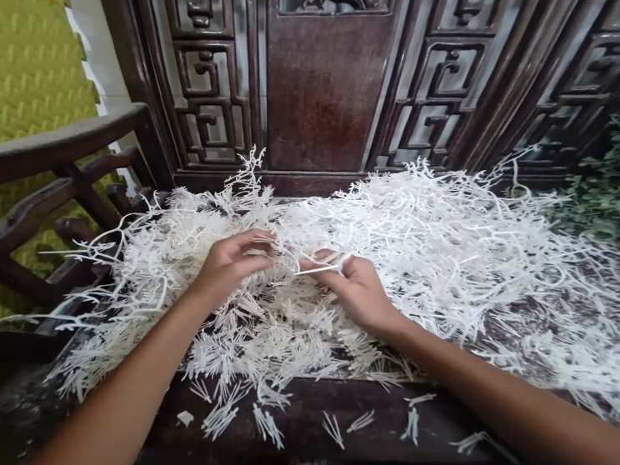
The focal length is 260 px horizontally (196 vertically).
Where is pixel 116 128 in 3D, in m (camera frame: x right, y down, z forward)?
(-0.271, -0.195, 0.336)

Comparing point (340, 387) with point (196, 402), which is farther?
point (340, 387)

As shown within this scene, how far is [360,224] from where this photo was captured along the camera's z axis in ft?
1.435

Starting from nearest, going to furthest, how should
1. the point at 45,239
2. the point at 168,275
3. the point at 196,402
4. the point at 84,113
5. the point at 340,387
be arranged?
the point at 196,402, the point at 340,387, the point at 168,275, the point at 45,239, the point at 84,113

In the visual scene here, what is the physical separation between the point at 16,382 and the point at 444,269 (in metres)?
0.510

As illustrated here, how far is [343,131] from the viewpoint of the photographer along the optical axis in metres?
0.477

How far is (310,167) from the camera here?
0.521 m

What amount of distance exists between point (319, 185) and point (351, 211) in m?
0.135

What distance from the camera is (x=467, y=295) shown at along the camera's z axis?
0.347m

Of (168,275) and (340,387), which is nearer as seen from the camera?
(340,387)

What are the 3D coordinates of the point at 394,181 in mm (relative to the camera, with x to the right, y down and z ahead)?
(138, -112, 468)

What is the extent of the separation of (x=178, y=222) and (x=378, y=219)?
12.19 inches

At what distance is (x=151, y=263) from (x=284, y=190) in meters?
0.351

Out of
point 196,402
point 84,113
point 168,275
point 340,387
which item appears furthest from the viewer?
point 84,113

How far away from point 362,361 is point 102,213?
39.6 cm

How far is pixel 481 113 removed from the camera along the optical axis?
477 mm

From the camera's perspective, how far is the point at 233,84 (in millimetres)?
404

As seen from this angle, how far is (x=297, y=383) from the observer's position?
9.99 inches

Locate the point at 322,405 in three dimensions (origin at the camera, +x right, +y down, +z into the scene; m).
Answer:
(0.011, 0.215, 0.242)

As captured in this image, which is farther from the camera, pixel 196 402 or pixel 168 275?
pixel 168 275

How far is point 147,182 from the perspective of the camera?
446mm

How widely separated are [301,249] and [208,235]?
16.5 centimetres

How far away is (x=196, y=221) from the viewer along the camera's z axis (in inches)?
14.76
